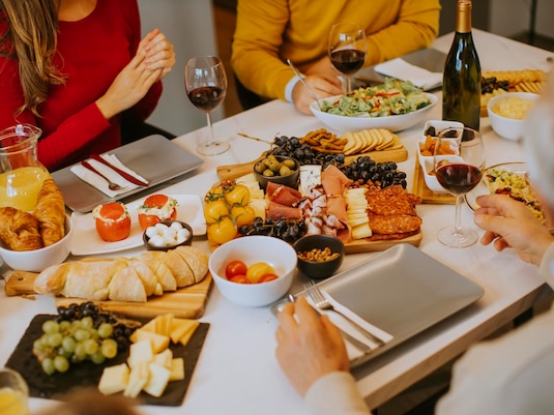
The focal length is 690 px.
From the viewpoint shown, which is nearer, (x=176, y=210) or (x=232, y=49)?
(x=176, y=210)

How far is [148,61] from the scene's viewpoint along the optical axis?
7.32ft

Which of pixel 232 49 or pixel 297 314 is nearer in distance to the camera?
pixel 297 314

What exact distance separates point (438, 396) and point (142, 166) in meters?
1.18

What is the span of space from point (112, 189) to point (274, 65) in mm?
979

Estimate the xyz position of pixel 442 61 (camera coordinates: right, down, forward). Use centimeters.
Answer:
(61, -54, 257)

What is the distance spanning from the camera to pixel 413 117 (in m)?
2.14

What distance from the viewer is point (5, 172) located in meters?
1.82

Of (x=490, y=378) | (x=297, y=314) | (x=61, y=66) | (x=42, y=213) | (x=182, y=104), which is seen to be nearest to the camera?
(x=490, y=378)

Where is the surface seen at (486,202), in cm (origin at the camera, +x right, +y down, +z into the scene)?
(50, -1, 165)

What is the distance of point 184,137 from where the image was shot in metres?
2.29

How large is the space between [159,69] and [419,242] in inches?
42.2

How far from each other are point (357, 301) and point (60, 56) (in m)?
1.45

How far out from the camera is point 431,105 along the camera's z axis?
2162mm

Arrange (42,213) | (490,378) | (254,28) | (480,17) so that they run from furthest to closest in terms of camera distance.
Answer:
(480,17), (254,28), (42,213), (490,378)

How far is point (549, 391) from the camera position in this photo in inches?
36.9

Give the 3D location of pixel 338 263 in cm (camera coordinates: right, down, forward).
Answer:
(13, 12, 153)

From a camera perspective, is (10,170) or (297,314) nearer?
(297,314)

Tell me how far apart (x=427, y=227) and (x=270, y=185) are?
0.41 metres

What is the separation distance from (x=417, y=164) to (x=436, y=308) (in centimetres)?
64

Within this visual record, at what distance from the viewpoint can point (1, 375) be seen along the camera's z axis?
1.13m

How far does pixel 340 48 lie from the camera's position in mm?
2325

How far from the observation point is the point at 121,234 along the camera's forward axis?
1.73 metres
